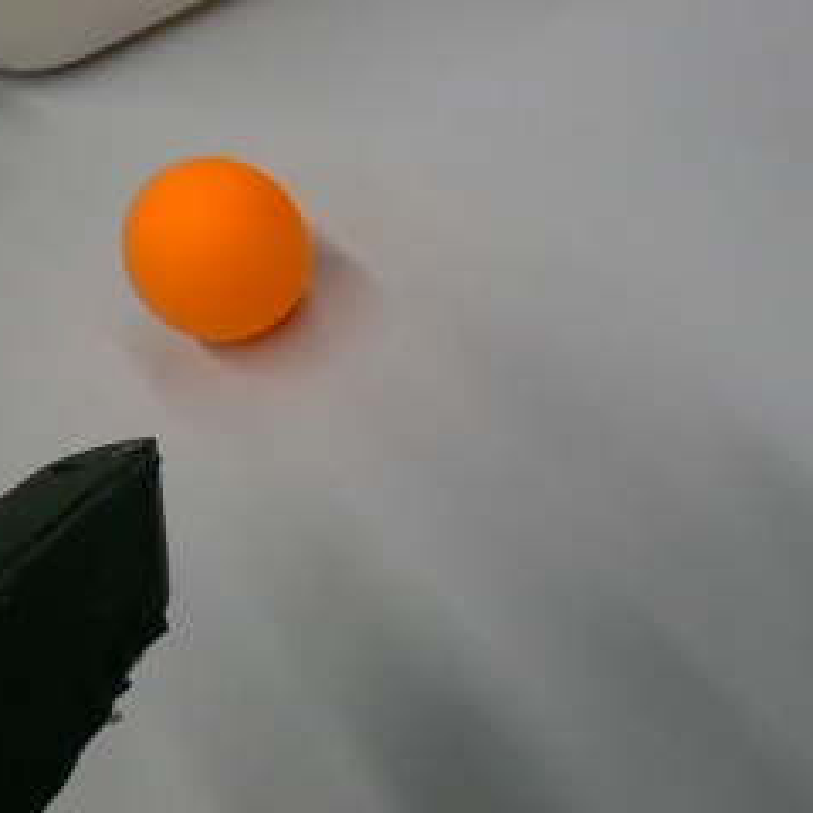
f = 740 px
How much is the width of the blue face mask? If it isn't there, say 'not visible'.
not visible
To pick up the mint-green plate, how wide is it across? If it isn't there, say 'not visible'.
not visible
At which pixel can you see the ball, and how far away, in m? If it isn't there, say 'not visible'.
(x=215, y=248), 0.15 m
